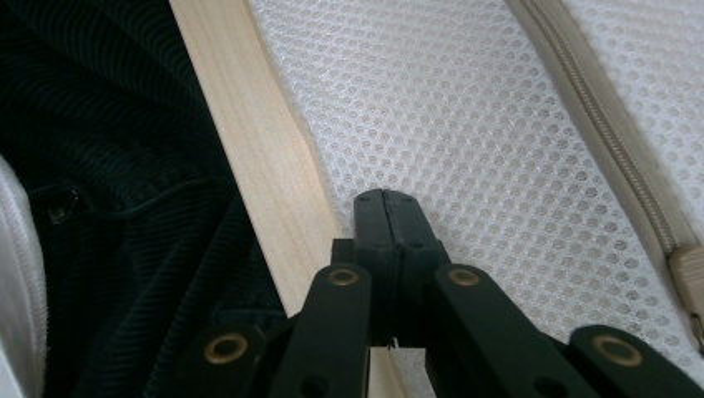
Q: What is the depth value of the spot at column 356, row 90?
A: 4.8 in.
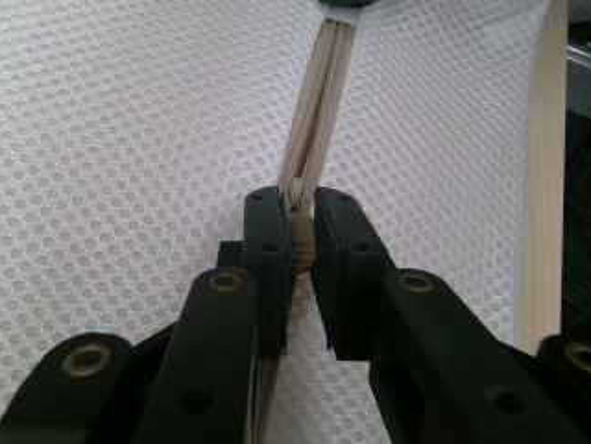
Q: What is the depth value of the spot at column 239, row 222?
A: 4.6 in.
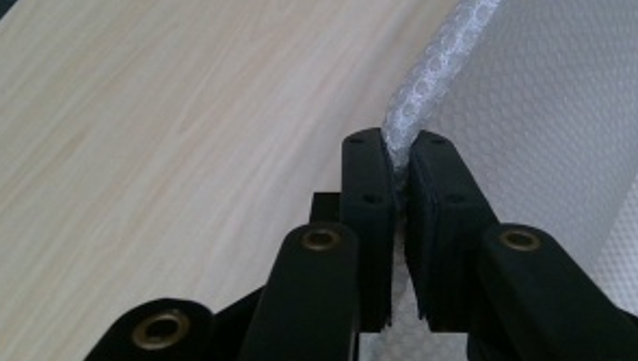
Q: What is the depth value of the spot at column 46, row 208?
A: 11.9 in.
